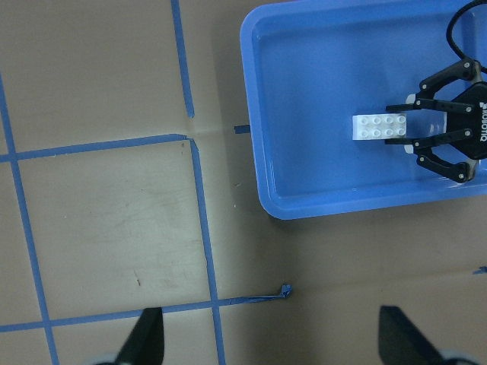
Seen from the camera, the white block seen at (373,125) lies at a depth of 455 millimetres.
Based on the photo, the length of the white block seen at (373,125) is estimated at 67 millimetres.
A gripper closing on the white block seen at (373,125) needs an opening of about 32 millimetres.
